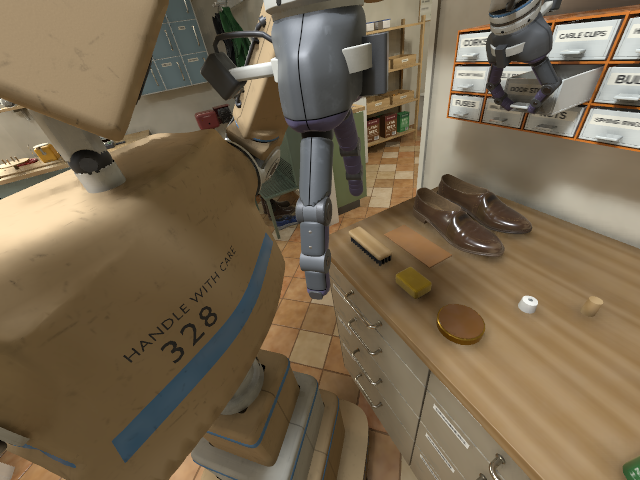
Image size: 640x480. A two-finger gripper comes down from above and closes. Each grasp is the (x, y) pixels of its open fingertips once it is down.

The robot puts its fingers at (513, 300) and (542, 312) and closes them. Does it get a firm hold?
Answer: Yes

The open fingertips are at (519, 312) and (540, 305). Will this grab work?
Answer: Yes

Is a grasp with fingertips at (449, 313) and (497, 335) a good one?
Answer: No

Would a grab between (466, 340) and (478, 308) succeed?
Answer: No

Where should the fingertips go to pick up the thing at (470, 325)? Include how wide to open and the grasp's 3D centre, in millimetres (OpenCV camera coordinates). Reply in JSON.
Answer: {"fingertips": [[432, 316], [471, 349]], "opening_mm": 90, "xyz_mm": [257, 181, 529]}

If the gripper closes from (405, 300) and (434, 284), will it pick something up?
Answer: Yes

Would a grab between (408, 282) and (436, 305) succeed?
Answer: No

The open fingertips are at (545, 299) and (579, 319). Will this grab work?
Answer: No

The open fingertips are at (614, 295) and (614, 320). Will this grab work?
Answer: No

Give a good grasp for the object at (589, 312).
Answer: [[575, 303], [603, 316]]

